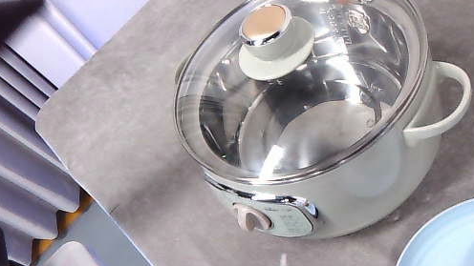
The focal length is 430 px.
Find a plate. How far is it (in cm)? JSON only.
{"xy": [445, 264], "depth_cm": 39.0}
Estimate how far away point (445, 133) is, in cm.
45.7
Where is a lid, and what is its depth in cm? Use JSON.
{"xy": [249, 103], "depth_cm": 48.7}
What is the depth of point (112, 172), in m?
0.612
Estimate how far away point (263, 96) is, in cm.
49.2
